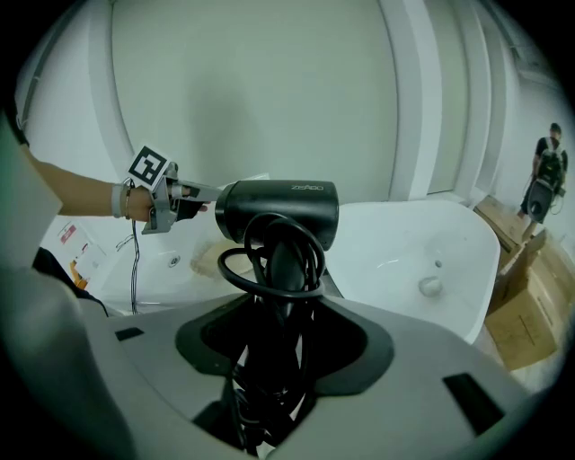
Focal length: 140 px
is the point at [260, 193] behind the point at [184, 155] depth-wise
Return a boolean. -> false
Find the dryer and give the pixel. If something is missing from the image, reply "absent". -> [278, 212]
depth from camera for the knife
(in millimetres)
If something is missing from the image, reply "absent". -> absent
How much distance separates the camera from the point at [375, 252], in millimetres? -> approx. 616 mm
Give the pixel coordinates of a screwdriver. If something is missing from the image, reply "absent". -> absent
